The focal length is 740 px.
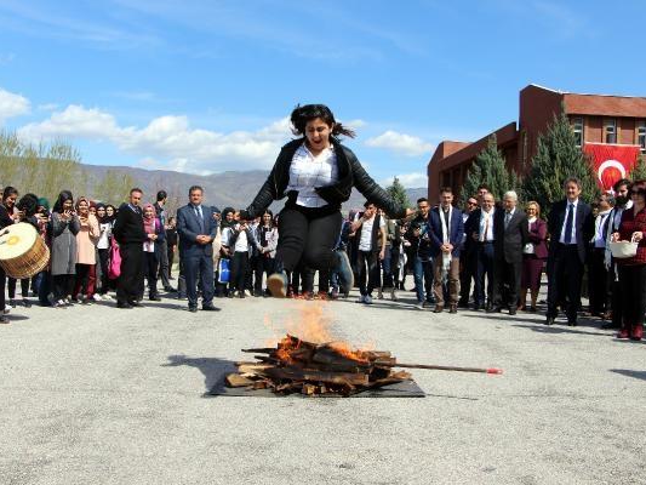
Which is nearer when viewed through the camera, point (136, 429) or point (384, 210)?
point (136, 429)

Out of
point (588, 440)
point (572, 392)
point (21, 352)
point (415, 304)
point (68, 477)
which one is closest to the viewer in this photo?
point (68, 477)

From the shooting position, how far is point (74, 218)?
13.3 meters

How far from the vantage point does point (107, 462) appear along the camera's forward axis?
4.06m

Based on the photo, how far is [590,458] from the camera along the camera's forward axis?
4.28 meters

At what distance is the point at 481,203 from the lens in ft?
46.1

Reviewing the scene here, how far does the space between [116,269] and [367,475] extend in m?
12.3

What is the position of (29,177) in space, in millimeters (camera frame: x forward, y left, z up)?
(48140, 19233, 4251)

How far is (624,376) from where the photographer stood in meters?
7.05

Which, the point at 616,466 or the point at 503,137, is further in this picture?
the point at 503,137

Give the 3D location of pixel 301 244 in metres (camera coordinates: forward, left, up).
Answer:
(6.53, 0.19, -0.02)

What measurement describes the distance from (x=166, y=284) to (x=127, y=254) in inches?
203

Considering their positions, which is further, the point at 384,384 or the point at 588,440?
the point at 384,384

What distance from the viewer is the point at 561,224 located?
11.6 m

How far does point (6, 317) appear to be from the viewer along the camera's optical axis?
11129 millimetres

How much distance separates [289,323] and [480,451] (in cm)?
725

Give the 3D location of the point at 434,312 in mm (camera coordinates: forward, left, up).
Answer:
(13609, -2058, -1287)

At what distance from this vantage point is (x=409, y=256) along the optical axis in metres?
18.3

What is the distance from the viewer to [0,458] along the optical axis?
13.4ft

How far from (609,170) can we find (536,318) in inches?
1158

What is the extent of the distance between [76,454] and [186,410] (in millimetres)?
1202

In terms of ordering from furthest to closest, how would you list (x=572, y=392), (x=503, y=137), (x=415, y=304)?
1. (x=503, y=137)
2. (x=415, y=304)
3. (x=572, y=392)

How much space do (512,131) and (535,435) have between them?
191 feet
